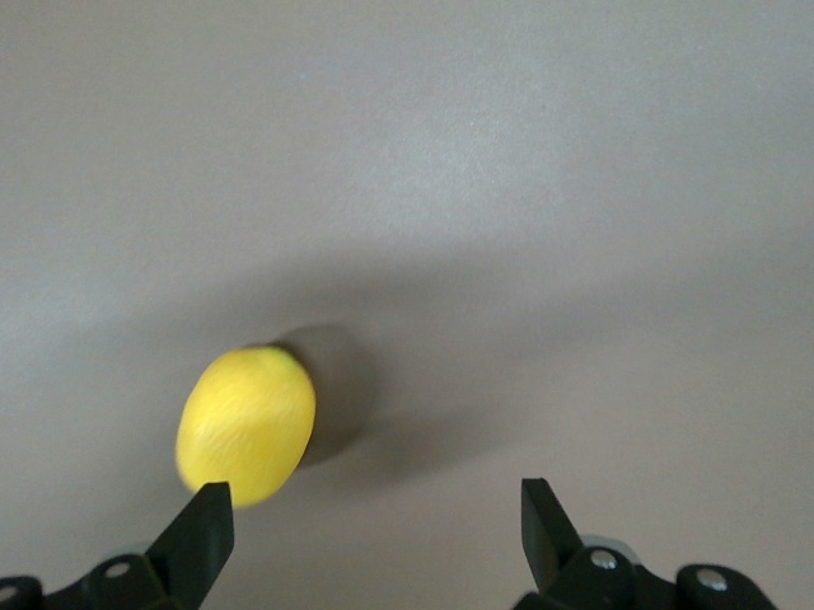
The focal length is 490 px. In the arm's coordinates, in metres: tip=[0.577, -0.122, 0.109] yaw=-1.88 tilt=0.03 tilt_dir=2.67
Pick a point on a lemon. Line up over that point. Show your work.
Lemon: pixel (248, 423)
Going straight down, the gripper lands at: (389, 381)
Offset right in the picture ≈ -0.063 m
Offset up in the picture ≈ -0.001 m
Picture right, in the arm's axes = (cos(yaw), sin(yaw)) = (cos(-1.88), sin(-1.88)) = (-0.304, -0.953)
Picture up, in the arm's axes = (-sin(yaw), cos(yaw)) = (0.953, -0.304)
Move = offset right × picture right + offset up × picture up = -0.063 × (-0.304, -0.953) + (-0.001) × (0.953, -0.304) = (0.018, 0.060) m
Goal = tip + move = (0.577, -0.122) + (0.018, 0.060) = (0.595, -0.062) m
Length of the move = √(0.018² + 0.060²) = 0.063 m
Lined up already (within 0.02 m)? 0.063 ≥ 0.02, so no
